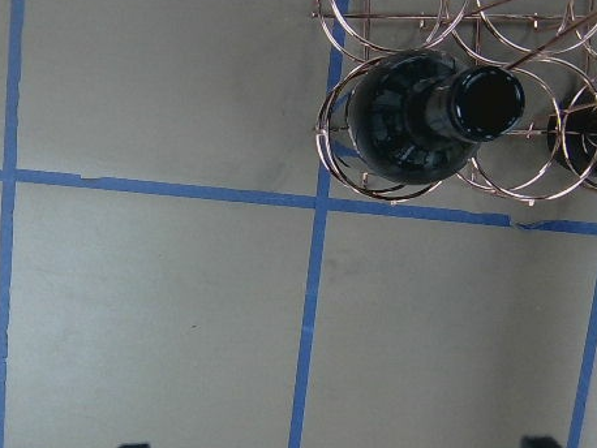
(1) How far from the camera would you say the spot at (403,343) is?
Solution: The spot at (403,343) appears at a camera distance of 49.7 cm.
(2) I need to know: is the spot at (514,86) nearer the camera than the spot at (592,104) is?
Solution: Yes.
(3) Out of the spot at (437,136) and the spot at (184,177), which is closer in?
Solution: Between the spot at (437,136) and the spot at (184,177), the one closer to the camera is the spot at (437,136).
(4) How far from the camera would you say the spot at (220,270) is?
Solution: The photo places the spot at (220,270) at a depth of 48.2 cm.
